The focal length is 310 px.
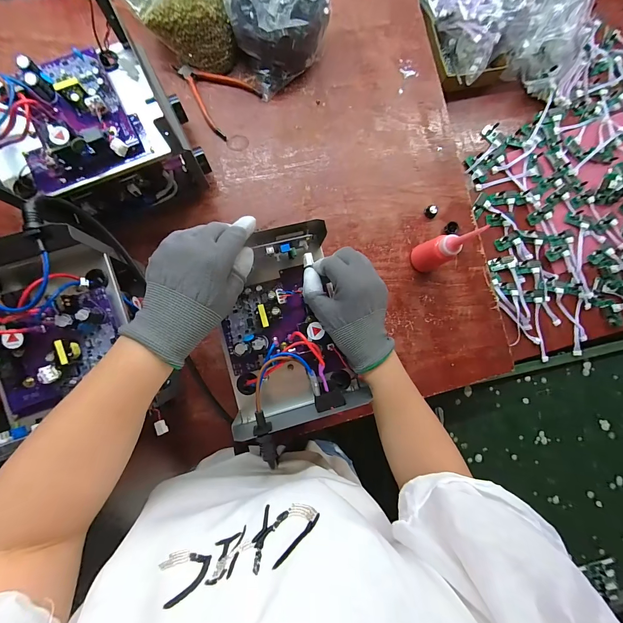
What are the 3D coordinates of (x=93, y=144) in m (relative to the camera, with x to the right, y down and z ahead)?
(-0.253, -0.193, 0.356)

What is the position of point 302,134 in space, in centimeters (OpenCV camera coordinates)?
(-1.6, -30.9, 53.5)

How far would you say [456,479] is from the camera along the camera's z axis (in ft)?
0.933

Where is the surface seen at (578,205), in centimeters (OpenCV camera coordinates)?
(57.3, -22.7, 65.9)

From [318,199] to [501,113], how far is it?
49.5cm

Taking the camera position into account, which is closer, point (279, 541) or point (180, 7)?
point (279, 541)

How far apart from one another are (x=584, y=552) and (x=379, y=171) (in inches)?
35.45

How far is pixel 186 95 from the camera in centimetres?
51.9

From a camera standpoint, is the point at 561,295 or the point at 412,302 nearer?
the point at 412,302

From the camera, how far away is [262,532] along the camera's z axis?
0.237 m

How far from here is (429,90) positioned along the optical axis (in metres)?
0.560

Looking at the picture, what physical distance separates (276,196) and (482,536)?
0.502m

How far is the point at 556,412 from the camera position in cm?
65.7

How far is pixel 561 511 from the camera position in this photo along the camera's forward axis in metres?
0.657

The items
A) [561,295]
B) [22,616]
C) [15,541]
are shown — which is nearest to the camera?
[22,616]

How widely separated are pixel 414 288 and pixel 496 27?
531 mm

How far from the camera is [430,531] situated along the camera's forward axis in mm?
250

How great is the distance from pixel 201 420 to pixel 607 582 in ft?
2.951

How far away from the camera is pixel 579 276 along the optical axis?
64.1 centimetres

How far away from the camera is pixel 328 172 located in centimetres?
53.4

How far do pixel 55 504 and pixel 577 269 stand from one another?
88.4cm

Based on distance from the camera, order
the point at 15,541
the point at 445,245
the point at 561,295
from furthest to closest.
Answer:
1. the point at 561,295
2. the point at 445,245
3. the point at 15,541

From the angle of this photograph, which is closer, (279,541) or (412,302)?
(279,541)
